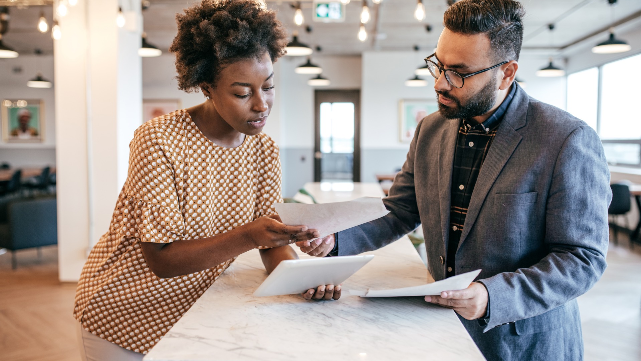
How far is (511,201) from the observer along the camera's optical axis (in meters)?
1.20

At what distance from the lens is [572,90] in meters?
9.69

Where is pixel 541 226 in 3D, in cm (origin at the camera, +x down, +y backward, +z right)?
(12, -120, 60)

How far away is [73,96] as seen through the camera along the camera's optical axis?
4.27 metres

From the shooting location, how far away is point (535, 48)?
9383 millimetres

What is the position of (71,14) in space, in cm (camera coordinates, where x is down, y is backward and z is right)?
(-157, -420, -236)

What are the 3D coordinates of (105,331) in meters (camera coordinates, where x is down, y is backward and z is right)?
(0.43, -1.27, -0.62)

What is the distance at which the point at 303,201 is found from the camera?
3309 millimetres

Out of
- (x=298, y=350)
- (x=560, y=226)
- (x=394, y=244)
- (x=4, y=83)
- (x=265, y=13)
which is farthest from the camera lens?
(x=4, y=83)

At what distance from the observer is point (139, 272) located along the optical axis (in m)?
1.25

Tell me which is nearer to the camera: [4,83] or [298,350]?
[298,350]

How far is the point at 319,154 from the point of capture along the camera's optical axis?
34.6 feet

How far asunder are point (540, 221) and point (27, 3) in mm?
5490

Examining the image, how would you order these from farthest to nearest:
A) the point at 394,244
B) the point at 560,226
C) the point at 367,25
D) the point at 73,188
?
the point at 367,25, the point at 73,188, the point at 394,244, the point at 560,226

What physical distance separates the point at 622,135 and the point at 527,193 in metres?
8.05

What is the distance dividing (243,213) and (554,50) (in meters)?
9.93

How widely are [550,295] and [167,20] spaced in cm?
783

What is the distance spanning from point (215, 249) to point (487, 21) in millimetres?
973

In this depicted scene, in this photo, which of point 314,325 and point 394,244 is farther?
point 394,244

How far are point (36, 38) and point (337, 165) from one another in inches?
266

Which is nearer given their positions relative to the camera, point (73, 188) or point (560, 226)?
point (560, 226)

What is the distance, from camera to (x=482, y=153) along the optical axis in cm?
138

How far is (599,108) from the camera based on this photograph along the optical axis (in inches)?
330
